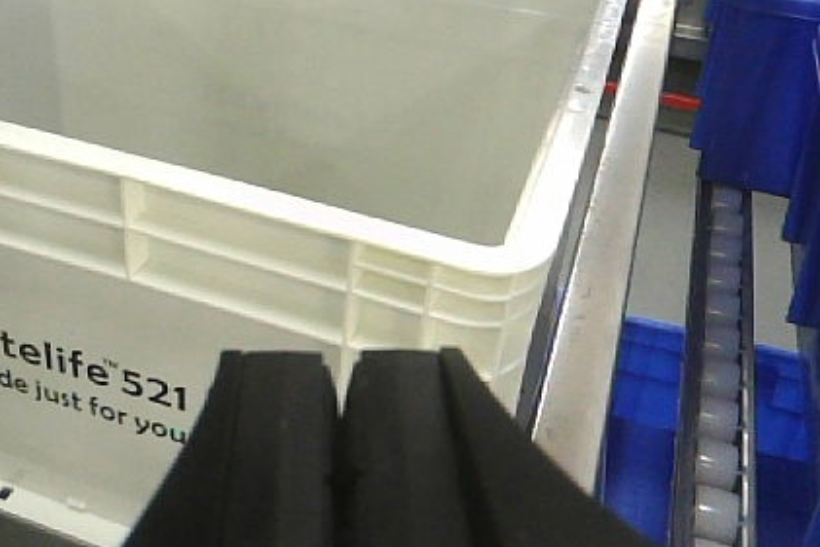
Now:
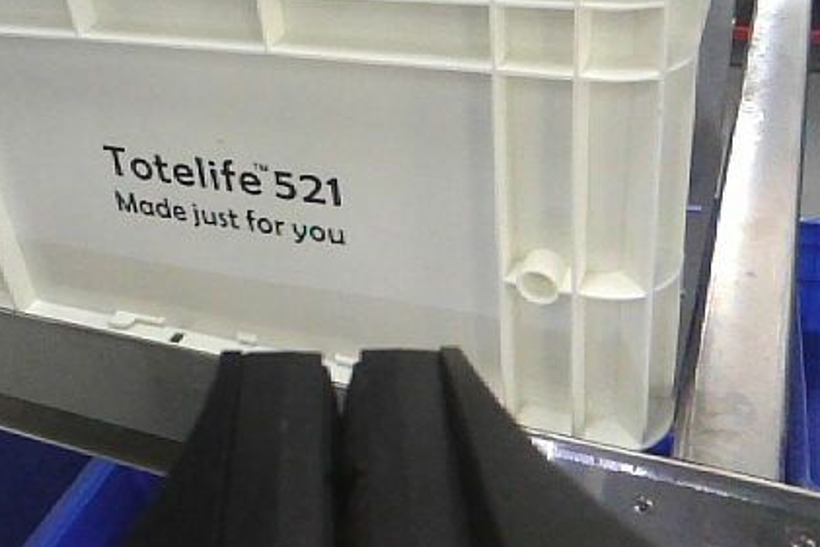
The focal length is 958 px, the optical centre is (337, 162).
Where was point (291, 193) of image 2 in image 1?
[137, 391]
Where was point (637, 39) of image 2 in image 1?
[475, 344]
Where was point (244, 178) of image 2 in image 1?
[91, 369]
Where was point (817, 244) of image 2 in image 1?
[632, 341]
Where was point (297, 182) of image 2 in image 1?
[144, 382]
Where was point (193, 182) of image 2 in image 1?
[39, 362]
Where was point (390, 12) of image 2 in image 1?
[252, 273]
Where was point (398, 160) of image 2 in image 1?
hidden
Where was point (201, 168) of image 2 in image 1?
[49, 352]
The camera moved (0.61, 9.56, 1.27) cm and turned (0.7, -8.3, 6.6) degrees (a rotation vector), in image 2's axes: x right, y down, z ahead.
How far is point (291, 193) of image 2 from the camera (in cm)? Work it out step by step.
Same point in image 1: (137, 391)
Lens distortion: small
Without the rotation = (137, 391) rotated by (-0.7, 8.3, -6.6) degrees = (306, 413)
Disparity in y = 413 − 193 = 220 px
Pixels from centre = 413 − 162 = 251 px
Depth = (focal length × move down − pixels from centre × move ahead) ÷ disparity = (958 × 9.56 − 251 × 1.27) ÷ 220 = (9158.48 − 318.77) ÷ 220 = 8839.71 ÷ 220 = 40.2 cm
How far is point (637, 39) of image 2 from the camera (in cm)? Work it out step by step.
Same point in image 1: (475, 344)
Lens distortion: small
Without the rotation = (475, 344) rotated by (-0.7, 8.3, -6.6) degrees = (643, 337)
Disparity in y = 337 − 39 = 298 px
Pixels from centre = 337 − 162 = 175 px
Depth = (focal length × move down − pixels from centre × move ahead) ÷ disparity = (958 × 9.56 − 175 × 1.27) ÷ 298 = (9158.48 − 222.25) ÷ 298 = 8936.23 ÷ 298 = 30.0 cm
